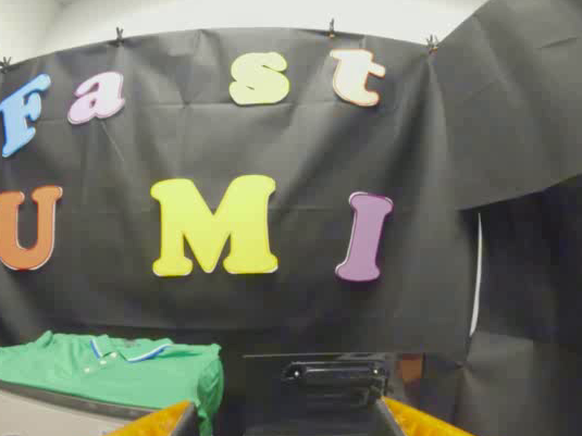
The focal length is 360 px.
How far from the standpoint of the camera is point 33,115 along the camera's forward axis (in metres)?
1.050

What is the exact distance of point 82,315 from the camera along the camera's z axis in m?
0.975

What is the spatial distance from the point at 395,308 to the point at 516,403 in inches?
20.30

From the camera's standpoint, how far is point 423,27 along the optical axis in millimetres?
1204

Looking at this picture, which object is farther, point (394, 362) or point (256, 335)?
point (256, 335)

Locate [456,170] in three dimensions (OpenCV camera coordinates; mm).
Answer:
(520, -193, 1046)

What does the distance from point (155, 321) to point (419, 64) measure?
138.0cm

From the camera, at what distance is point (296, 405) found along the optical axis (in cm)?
60.2

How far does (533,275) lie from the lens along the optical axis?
0.755 metres

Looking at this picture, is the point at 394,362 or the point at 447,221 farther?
the point at 447,221

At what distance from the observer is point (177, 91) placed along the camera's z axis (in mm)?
1094

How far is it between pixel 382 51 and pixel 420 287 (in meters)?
0.985

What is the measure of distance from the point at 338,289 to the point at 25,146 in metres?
1.270

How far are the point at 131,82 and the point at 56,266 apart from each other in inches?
30.28

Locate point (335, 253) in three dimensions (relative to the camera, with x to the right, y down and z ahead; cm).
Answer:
(13.4, 12.1, 105.7)

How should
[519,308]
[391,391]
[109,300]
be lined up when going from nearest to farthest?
[391,391] < [519,308] < [109,300]

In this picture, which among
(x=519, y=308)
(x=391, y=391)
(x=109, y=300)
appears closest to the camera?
(x=391, y=391)

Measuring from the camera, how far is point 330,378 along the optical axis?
0.607 m

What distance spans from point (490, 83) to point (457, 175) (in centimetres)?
36.4

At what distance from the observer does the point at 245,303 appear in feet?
3.341

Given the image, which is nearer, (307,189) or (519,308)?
(519,308)

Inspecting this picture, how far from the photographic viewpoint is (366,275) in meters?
1.066

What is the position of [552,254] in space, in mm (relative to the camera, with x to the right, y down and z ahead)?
(633, 69, 695)
